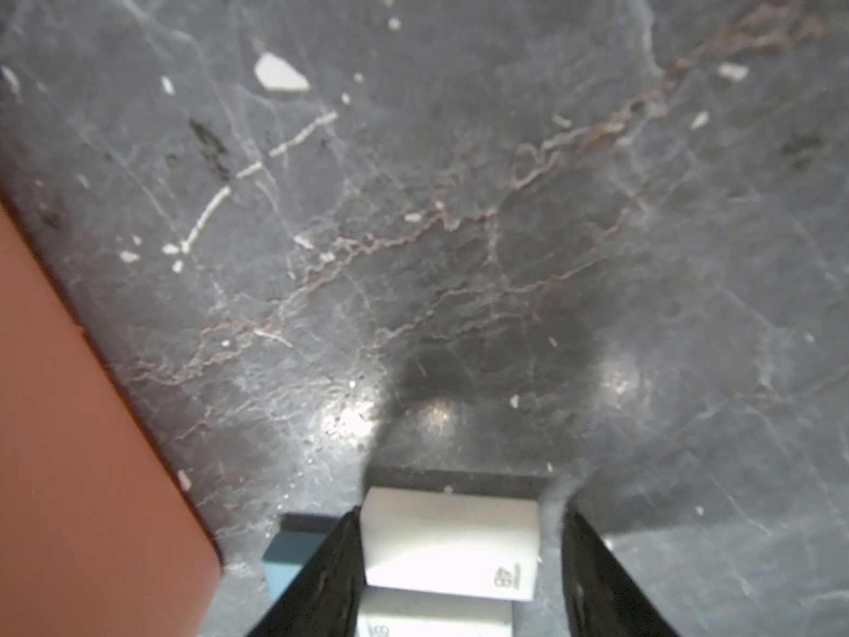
lateral move to align with the white eraser located at <451, 545>: 5 mm to the left.
